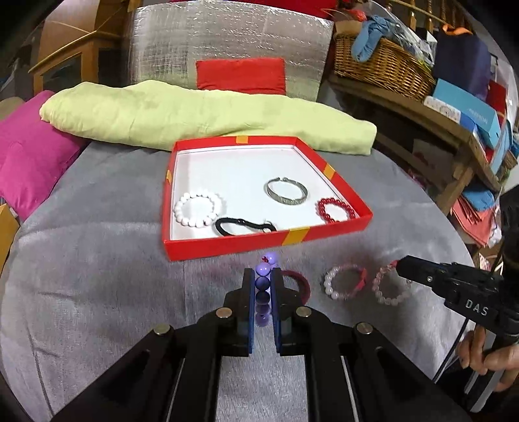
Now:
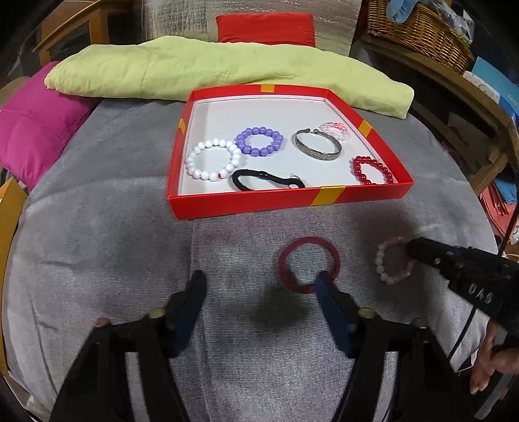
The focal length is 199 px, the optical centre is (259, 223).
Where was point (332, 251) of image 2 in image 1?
[303, 281]
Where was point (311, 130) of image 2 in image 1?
[281, 179]
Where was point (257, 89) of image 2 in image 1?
[232, 141]
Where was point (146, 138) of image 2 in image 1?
[135, 185]
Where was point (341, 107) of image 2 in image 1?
[307, 153]
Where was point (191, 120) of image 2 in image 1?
[176, 170]
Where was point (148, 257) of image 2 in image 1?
[147, 292]
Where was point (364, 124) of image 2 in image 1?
[328, 168]
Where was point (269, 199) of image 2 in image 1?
[247, 242]
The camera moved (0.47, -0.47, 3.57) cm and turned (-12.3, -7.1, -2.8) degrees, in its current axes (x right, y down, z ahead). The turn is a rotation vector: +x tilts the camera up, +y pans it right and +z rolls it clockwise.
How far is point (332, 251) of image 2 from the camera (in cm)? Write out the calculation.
Match in image 1: (303, 281)
Lens distortion: small
With the camera's turn undone = (303, 281) rotated by (12.3, 7.1, 2.8) degrees = (326, 241)
Disparity in y = 241 - 251 = -10 px
Pixels from centre = 241 - 223 = 18 px
Depth = (focal length * move down - pixels from centre * move ahead) / disparity = (199 * (-0.47) - 18 * 3.57) / (-10) = (-93.53 - 64.26) / (-10) = -157.79 / (-10) = 15.8 cm
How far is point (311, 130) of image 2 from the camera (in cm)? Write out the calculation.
Match in image 1: (281, 179)
Lens distortion: too large to triangulate
Estimated depth: about 25.7 cm
